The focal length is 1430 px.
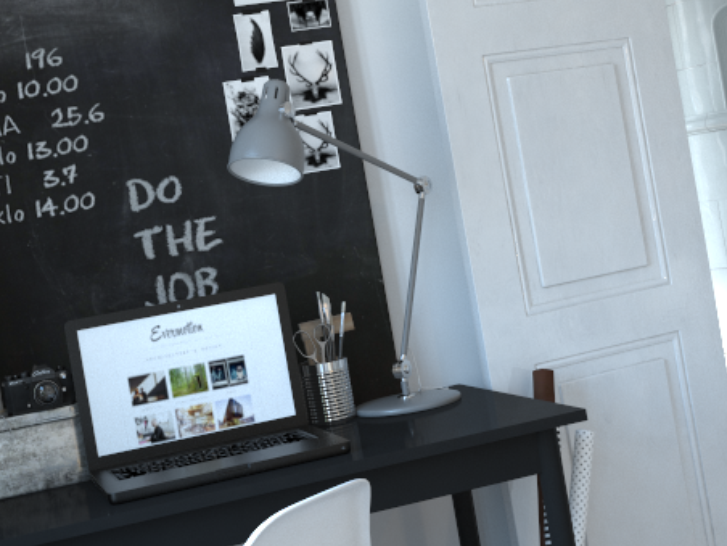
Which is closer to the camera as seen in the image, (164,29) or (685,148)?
(164,29)

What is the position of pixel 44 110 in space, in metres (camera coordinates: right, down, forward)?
(-0.69, -0.35, 3.06)

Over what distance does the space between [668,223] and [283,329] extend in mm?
1099

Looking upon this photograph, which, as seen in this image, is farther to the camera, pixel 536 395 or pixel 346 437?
pixel 536 395

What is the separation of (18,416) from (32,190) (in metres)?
0.55

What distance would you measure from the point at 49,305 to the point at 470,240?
3.09 ft

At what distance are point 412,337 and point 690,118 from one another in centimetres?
359

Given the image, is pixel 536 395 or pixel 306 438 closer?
pixel 306 438

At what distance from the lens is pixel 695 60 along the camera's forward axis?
6576 mm

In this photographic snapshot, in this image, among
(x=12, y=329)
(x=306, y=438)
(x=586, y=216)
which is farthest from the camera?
(x=586, y=216)

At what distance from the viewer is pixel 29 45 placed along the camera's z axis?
306cm

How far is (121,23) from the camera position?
3114mm

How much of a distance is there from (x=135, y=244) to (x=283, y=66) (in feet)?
1.72

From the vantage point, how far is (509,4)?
3.29m

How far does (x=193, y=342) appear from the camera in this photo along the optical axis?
283 cm

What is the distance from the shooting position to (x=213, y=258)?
125 inches

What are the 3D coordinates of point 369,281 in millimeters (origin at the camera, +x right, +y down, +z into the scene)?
(13, 18, 3277)

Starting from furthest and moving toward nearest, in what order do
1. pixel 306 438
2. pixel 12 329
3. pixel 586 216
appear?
pixel 586 216 > pixel 12 329 > pixel 306 438

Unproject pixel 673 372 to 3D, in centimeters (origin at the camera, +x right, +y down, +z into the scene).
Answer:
(75, 24, 347)

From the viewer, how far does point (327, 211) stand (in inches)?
128

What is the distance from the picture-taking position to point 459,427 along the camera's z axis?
267 centimetres

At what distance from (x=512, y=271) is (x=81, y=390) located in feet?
3.43

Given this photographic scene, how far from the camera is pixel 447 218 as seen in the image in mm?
3398
